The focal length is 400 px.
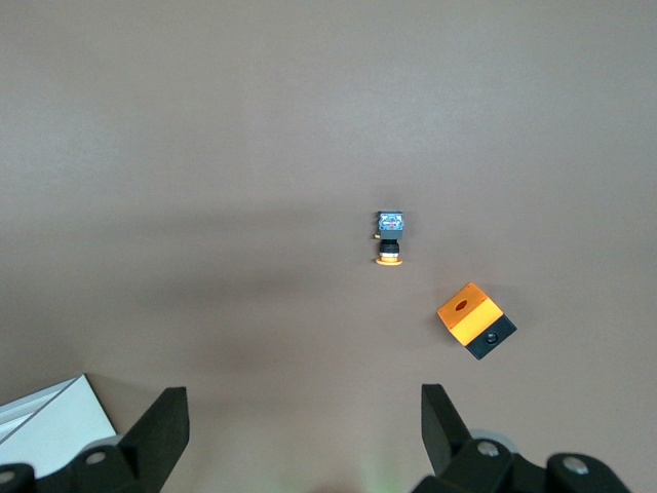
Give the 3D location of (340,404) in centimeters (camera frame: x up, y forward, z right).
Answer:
(-25.8, 65.7, 1.6)

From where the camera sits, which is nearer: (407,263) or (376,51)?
(376,51)

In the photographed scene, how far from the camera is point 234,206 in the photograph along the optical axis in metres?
0.591

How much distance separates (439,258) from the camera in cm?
60.1

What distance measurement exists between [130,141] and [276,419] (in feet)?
1.622

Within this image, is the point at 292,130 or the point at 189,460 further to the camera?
the point at 189,460

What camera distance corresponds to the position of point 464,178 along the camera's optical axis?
575 millimetres

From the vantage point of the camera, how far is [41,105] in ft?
1.850

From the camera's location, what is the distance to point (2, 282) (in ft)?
2.036

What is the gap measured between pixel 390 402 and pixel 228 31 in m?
0.611

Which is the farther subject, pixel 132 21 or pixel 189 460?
pixel 189 460

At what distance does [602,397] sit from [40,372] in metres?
0.927

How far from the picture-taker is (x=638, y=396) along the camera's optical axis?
644 millimetres

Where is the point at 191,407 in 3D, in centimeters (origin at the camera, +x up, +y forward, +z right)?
(-26.7, 66.2, -23.4)

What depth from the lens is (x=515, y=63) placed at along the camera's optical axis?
541 mm

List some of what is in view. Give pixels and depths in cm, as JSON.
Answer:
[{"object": "yellow-orange-capped button", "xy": [389, 239], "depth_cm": 57.8}]

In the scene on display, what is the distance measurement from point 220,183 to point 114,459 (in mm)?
513

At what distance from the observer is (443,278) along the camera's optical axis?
60.8cm
